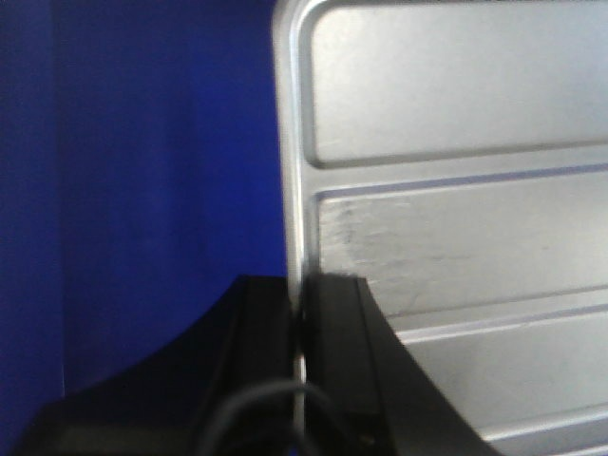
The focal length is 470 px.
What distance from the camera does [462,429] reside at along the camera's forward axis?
6.2cm

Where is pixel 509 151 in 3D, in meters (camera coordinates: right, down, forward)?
(0.062, -0.016, 0.135)

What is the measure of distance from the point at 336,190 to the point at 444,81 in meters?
0.042

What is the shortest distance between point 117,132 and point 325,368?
266mm

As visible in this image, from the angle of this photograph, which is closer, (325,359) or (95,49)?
(325,359)

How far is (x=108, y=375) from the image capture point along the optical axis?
0.275 m

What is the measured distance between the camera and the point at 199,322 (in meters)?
0.089

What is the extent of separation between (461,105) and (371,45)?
0.030 m

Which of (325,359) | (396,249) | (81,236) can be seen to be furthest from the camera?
(81,236)

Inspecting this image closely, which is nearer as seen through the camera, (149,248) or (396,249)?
(396,249)

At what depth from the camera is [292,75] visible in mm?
117

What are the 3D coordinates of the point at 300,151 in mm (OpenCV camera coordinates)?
(2, -14, 120)

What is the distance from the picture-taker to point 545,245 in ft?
0.473

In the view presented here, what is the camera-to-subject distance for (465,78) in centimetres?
13.0

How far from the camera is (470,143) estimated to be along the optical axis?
13.3 cm

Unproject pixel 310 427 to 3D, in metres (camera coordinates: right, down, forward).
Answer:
(0.003, 0.038, 0.081)

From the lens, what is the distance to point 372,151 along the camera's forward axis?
126mm

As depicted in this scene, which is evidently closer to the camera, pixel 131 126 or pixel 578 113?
pixel 578 113

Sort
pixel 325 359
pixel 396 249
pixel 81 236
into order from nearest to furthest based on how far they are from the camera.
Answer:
1. pixel 325 359
2. pixel 396 249
3. pixel 81 236

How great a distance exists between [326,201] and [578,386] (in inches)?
4.27

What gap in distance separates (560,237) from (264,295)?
9.8 centimetres

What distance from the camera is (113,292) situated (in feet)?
0.929

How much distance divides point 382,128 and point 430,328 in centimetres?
6.1
